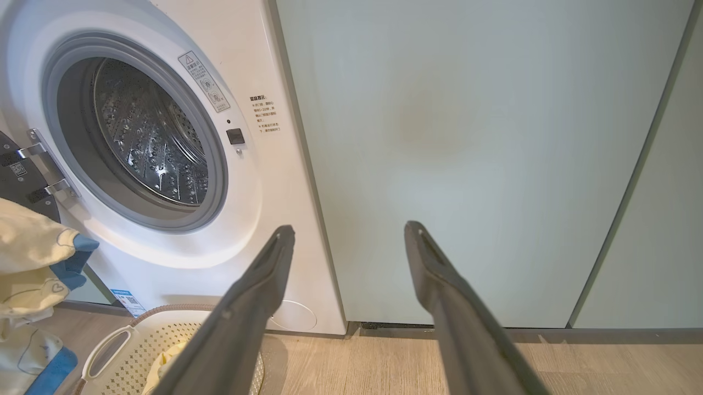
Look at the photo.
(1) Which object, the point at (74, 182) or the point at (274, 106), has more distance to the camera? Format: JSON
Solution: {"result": "point at (74, 182)"}
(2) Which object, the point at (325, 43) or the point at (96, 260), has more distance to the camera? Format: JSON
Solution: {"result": "point at (96, 260)"}
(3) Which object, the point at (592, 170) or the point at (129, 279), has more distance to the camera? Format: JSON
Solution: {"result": "point at (129, 279)"}
